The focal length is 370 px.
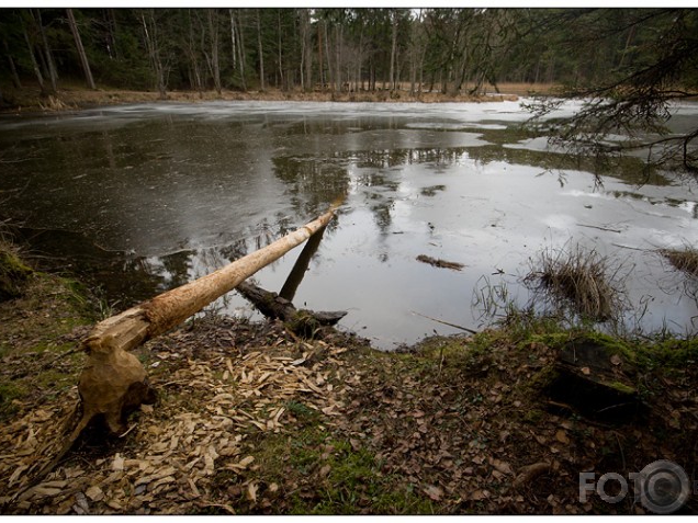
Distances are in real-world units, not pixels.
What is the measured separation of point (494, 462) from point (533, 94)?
14.4 feet

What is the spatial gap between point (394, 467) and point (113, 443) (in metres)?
2.14

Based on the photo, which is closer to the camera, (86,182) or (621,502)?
(621,502)

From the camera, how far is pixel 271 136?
60.9 ft

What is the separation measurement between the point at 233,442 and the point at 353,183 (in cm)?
895

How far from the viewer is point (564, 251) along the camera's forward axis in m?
6.63

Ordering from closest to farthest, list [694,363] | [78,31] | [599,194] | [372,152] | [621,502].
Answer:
[621,502] → [694,363] → [599,194] → [372,152] → [78,31]

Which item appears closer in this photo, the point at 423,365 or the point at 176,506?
the point at 176,506

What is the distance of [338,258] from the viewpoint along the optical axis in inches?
274

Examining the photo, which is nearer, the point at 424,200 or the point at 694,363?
the point at 694,363

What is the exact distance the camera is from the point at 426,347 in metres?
4.67

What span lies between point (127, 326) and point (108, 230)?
5.46m

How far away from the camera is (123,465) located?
2.74 meters

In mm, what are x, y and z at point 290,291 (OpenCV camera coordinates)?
(-952, 484, 6143)

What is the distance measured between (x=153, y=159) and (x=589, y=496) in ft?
49.4

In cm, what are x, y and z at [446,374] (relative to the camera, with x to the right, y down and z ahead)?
(100, 116, 382)

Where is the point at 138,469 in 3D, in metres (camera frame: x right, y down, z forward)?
(-1.49, 1.48, 2.71)

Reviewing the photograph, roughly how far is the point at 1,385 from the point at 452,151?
48.5 feet

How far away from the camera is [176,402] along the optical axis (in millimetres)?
3388

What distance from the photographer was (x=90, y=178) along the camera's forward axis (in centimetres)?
1128

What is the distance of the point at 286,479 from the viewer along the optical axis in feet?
8.83

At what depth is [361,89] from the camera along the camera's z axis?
52.7m

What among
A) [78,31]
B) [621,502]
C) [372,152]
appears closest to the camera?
[621,502]
